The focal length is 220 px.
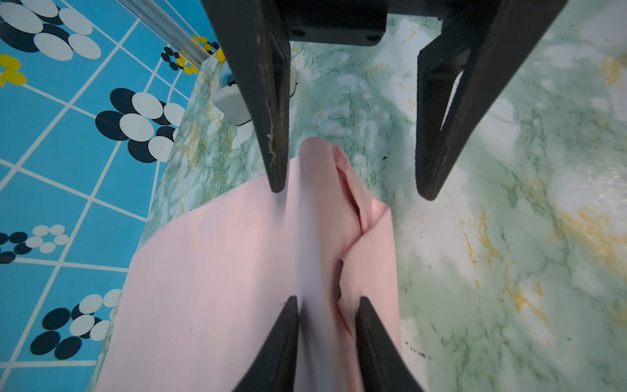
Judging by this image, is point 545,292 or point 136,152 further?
point 136,152

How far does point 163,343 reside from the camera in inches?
5.76

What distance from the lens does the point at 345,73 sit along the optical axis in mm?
259

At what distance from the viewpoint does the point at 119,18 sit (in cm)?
46.1

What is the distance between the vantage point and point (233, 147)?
1.070ft

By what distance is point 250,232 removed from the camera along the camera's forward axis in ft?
0.45

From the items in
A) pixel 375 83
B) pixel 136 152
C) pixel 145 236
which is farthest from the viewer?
pixel 136 152

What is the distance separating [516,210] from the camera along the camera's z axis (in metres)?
0.13

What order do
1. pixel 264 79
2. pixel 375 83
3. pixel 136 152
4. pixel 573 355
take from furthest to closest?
1. pixel 136 152
2. pixel 375 83
3. pixel 573 355
4. pixel 264 79

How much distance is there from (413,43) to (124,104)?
53.3 cm

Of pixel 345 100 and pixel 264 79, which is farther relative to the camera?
pixel 345 100

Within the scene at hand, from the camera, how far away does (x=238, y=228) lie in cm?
14.5

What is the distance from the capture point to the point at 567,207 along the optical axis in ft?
0.39

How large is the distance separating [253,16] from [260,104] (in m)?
0.02

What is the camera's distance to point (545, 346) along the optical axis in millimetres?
107

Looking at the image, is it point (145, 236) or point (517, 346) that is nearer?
point (517, 346)

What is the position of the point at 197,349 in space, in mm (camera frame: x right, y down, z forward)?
(-74, 90, 127)

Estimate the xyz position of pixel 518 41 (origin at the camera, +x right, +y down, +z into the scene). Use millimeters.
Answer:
(55, -37, 61)

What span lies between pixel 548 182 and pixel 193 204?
384mm

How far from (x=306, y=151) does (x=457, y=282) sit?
4.59 inches

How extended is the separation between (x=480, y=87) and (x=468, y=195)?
0.10 meters

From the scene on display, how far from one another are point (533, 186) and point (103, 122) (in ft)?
1.98

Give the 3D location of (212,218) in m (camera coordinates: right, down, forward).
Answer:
(-0.083, 0.024, 0.164)
